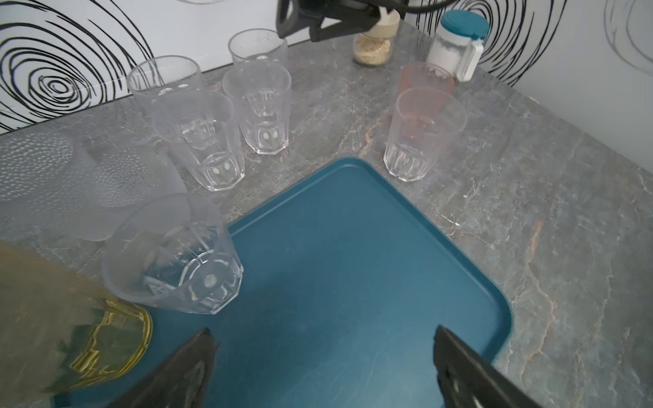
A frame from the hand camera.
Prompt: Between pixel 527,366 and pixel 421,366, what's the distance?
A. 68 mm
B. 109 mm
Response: B

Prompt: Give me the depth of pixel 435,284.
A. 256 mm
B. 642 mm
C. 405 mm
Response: A

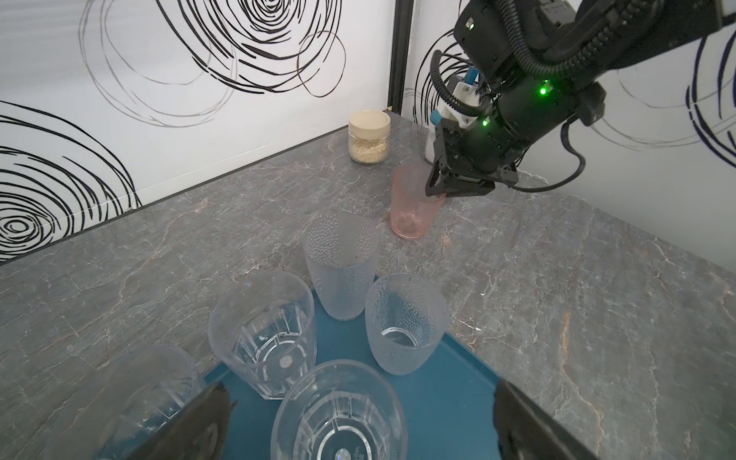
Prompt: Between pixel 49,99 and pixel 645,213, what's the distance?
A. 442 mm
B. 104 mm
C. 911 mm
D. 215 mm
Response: C

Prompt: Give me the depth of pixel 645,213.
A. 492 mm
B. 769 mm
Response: A

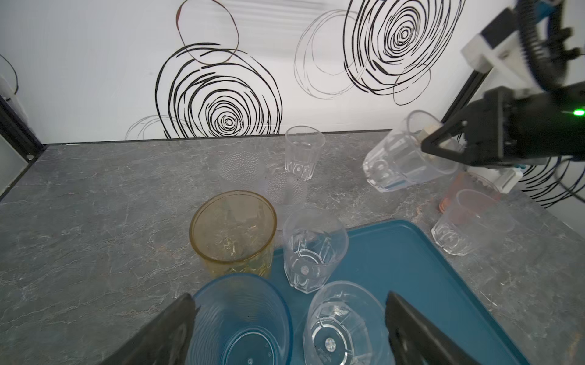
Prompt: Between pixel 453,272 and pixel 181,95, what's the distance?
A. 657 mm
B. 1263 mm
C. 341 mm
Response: A

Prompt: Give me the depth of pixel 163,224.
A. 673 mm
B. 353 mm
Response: B

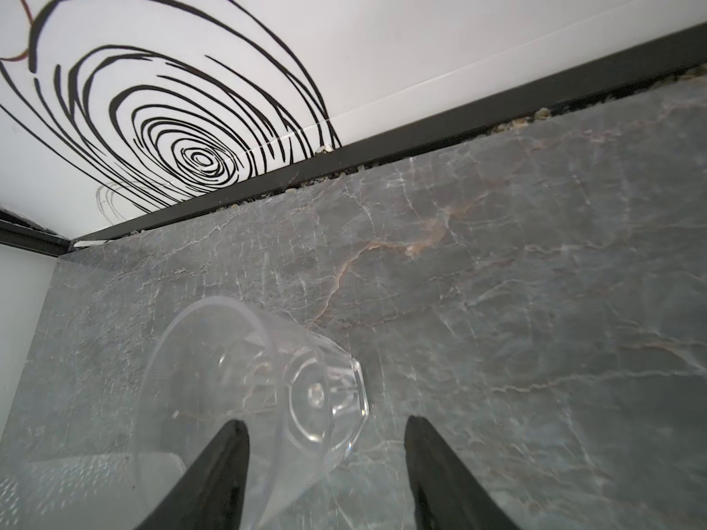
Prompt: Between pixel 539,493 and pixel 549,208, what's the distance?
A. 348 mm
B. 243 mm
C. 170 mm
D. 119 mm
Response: D

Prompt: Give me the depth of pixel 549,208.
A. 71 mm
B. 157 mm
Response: B

